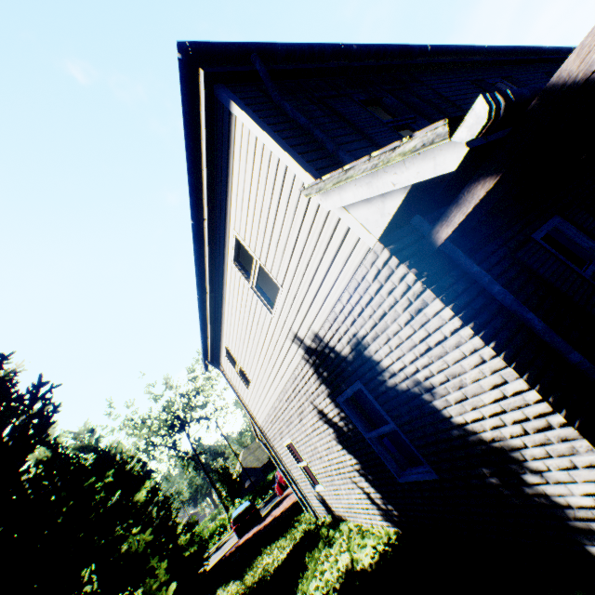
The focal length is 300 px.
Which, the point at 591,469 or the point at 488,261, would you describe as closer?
the point at 591,469

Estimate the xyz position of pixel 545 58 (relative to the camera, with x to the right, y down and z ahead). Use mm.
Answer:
(8621, -8330, 10352)

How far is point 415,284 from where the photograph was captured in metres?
2.95

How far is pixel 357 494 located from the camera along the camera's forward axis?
6379mm

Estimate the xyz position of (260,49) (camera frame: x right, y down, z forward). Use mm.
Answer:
(-516, -3481, 4180)

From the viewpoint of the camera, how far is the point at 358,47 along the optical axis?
205 inches

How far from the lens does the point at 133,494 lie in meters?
16.3

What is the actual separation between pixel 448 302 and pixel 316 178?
1955 millimetres

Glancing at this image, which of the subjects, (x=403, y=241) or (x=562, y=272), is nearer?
(x=403, y=241)

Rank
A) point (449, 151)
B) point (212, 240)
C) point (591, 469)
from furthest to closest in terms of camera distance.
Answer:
point (212, 240)
point (591, 469)
point (449, 151)

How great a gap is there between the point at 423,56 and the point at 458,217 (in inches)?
233

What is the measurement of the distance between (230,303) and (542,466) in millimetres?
6444

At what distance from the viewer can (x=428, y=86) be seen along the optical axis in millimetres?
6211

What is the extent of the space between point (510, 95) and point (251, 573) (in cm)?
1480

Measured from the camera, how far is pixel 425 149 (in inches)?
84.6

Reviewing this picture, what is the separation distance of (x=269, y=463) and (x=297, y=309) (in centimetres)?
5547

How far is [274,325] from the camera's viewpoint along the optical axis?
19.7 ft

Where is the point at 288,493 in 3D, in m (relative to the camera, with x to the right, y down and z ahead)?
(-0.53, 11.64, 17.69)

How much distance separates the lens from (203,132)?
4617 millimetres

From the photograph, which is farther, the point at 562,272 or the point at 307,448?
the point at 307,448

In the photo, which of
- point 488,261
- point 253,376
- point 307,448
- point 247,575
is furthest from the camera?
point 247,575

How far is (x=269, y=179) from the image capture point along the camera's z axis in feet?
13.4

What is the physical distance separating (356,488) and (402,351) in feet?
14.5
